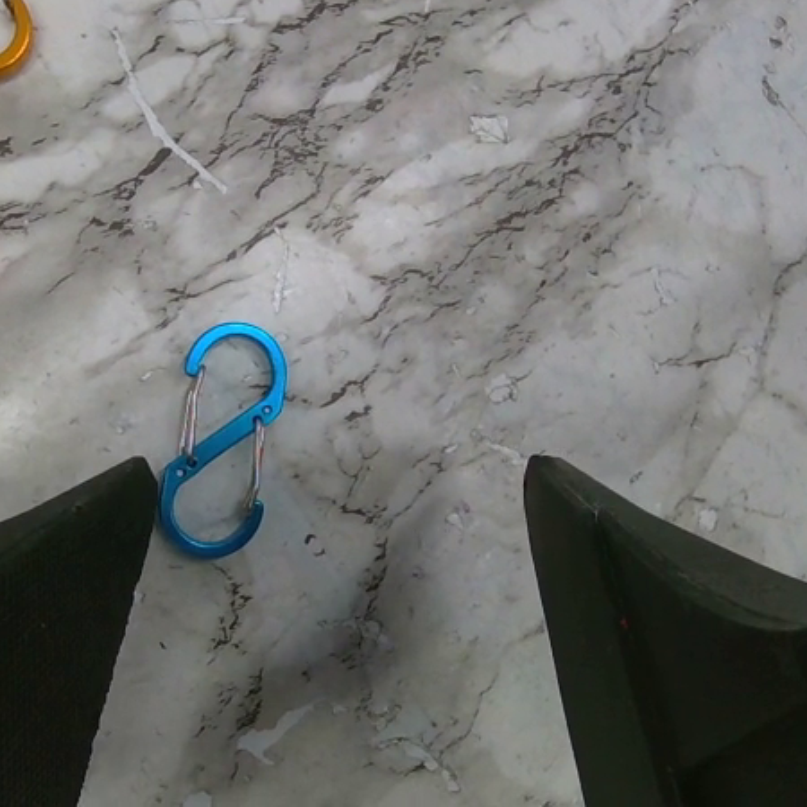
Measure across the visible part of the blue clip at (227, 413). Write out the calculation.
True size ~ 5.2 cm
Edges: (201, 558), (244, 325)
Size in pixels = sqrt((244 - 201)**2 + (558 - 325)**2) = 237 px
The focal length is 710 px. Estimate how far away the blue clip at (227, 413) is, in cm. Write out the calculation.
Distance = focal length * true size / size in pixels = 710 * 5.2 / 237 = 15.6 cm
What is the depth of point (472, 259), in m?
0.180
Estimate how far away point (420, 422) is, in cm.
17.3
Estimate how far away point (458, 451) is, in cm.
17.5
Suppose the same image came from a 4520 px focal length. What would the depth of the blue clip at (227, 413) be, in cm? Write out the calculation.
Distance = focal length * true size / size in pixels = 4520 * 5.2 / 237 = 99.2 cm
